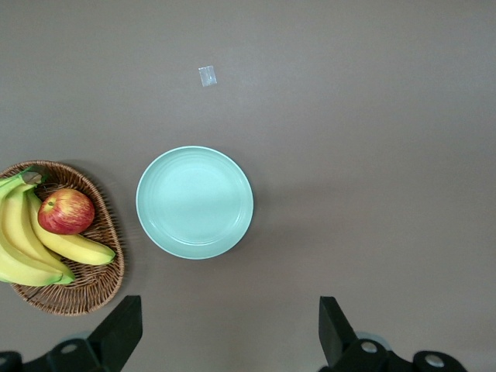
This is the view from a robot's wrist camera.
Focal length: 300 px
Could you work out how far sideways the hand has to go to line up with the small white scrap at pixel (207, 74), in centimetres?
left by 6.1 centimetres

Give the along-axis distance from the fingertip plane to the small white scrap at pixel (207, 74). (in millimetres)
350 millimetres

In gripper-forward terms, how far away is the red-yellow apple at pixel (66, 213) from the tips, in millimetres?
289 millimetres

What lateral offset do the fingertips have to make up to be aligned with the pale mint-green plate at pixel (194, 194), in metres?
left by 0.089 metres

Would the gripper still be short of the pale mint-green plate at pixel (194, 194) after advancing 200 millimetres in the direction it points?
yes

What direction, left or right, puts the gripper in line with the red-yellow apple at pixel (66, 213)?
left

